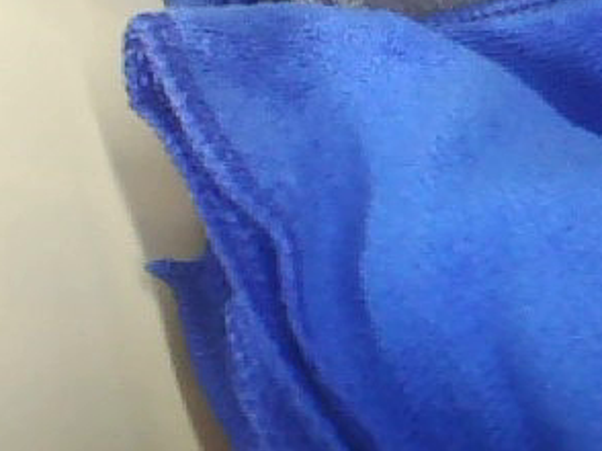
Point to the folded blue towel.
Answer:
[578,343]

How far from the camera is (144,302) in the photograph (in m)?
0.193

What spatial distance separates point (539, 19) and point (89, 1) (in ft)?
0.326

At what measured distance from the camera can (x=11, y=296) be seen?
17.2cm

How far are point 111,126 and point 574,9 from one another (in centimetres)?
9.3

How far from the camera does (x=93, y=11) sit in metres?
0.220

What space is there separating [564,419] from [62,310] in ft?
0.336

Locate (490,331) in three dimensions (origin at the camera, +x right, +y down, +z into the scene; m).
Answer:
(0.021, 0.012, 0.111)

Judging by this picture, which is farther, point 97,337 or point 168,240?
point 168,240

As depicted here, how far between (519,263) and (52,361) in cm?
9.0

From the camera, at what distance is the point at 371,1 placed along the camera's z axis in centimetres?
18.4

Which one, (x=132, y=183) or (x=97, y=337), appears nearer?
(x=97, y=337)

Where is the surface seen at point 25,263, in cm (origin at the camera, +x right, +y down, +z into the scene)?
(-4.7, 0.7, 17.7)

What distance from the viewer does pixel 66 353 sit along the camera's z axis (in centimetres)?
17.5

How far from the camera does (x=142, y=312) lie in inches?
7.54

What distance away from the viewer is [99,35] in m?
0.219

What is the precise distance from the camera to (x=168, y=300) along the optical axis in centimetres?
19.7
